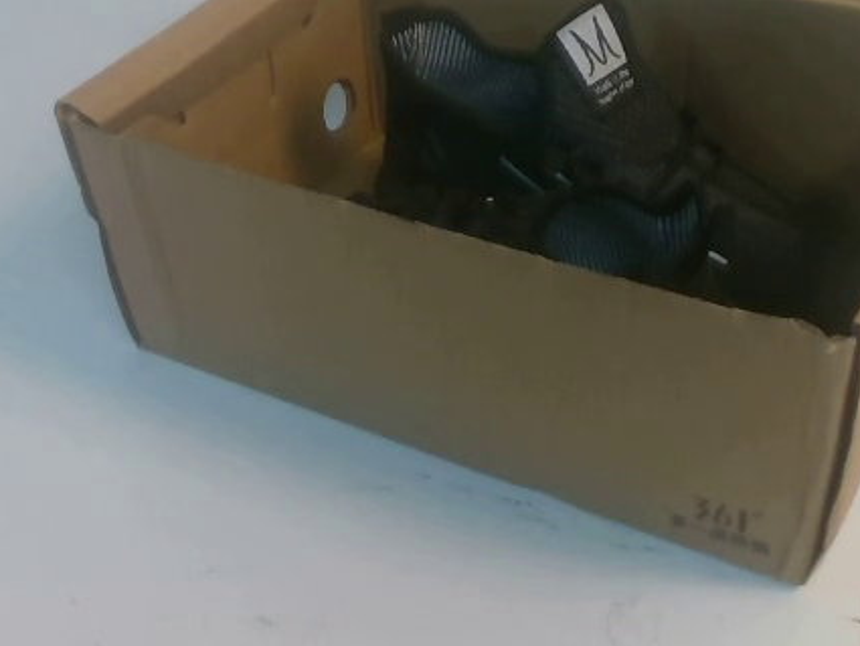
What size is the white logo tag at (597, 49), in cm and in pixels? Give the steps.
Real size ~ 2.8 cm
Edge pixels: (577, 17), (611, 72)
Apparent size = sqrt((611 - 577)**2 + (72 - 17)**2) = 65 px
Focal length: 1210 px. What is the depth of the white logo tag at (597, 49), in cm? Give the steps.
Distance from the camera = focal length * real size / apparent size = 1210 * 2.8 / 65 = 52.1 cm
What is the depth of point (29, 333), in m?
0.565
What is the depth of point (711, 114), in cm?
58.6
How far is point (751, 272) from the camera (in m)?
0.512
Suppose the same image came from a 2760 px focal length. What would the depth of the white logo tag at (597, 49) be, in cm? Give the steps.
Distance from the camera = focal length * real size / apparent size = 2760 * 2.8 / 65 = 118.9 cm
